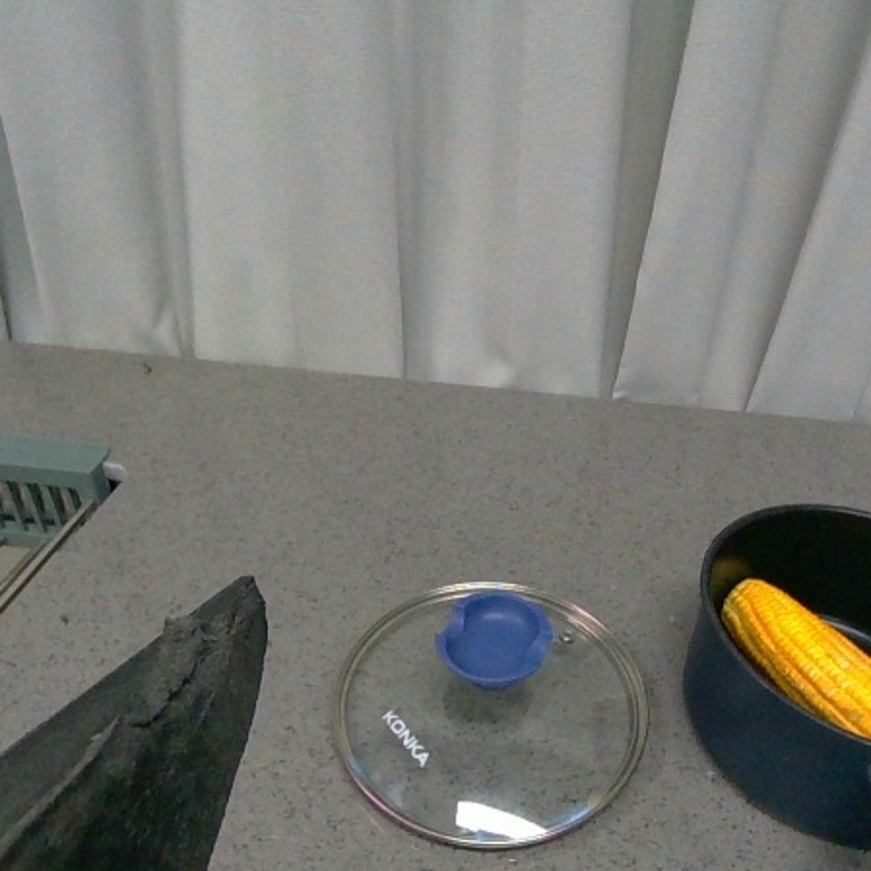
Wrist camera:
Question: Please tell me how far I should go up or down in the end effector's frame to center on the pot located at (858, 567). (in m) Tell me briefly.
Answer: Shift 0.219 meters down.

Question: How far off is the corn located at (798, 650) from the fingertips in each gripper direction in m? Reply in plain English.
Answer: 0.135 meters right, 0.211 meters down and 0.212 meters forward in the gripper frame.

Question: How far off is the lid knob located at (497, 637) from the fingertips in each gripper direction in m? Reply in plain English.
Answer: 0.017 meters left, 0.217 meters down and 0.229 meters forward in the gripper frame.

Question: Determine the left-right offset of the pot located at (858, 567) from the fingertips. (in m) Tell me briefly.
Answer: 0.199 meters right, more or less.

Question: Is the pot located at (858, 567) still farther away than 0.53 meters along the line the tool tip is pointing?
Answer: No.

